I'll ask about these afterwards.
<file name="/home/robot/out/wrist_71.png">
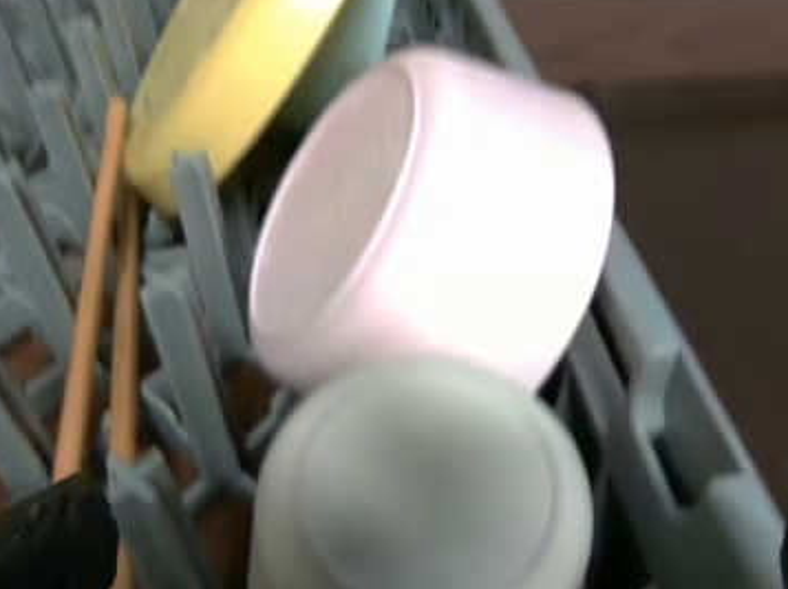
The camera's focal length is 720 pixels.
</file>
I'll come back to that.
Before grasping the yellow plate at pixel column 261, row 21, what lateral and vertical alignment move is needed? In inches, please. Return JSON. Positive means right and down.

{"right_in": -2.0, "down_in": -1.8}

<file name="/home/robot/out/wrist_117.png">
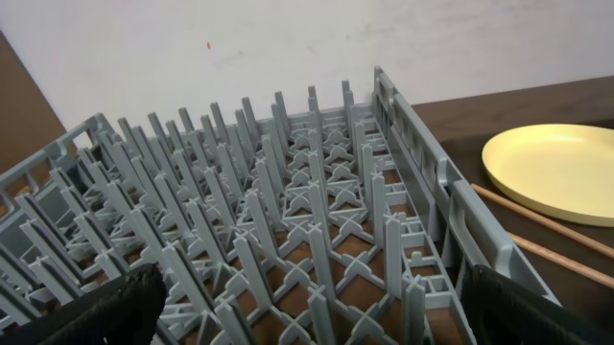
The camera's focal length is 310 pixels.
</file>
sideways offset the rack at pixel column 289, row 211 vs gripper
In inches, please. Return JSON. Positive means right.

{"right_in": -0.9}

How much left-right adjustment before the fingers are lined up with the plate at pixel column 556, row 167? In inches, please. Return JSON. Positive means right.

{"right_in": 11.3}

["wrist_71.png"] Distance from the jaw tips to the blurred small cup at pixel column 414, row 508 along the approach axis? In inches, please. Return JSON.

{"value_in": 0.7}

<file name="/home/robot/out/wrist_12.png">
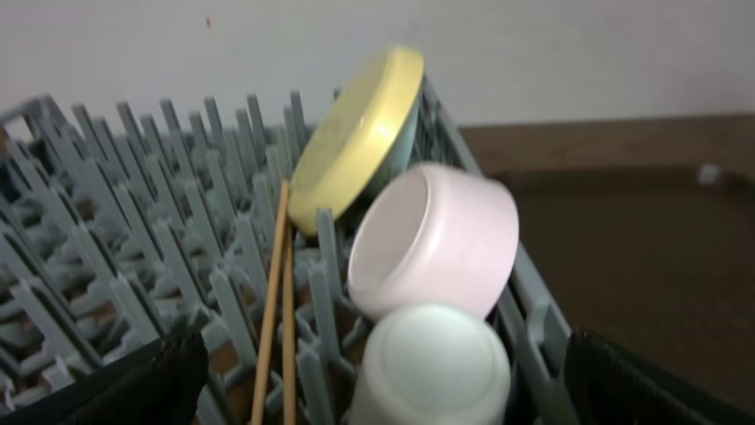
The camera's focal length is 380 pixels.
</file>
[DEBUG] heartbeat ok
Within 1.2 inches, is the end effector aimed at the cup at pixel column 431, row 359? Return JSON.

{"value": false}

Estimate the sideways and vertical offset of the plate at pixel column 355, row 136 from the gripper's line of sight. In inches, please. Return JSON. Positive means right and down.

{"right_in": -0.6, "down_in": -0.2}

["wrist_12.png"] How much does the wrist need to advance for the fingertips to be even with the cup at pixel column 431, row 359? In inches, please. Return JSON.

{"value_in": 1.5}

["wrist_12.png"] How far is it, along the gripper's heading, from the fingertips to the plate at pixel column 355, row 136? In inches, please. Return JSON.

{"value_in": 7.3}

